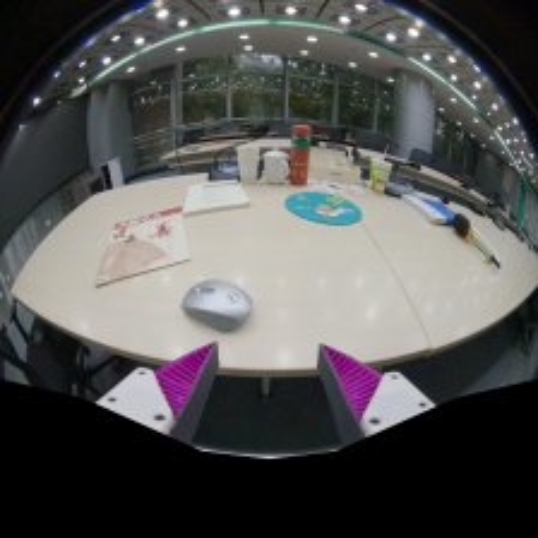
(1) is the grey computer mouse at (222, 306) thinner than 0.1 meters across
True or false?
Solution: True.
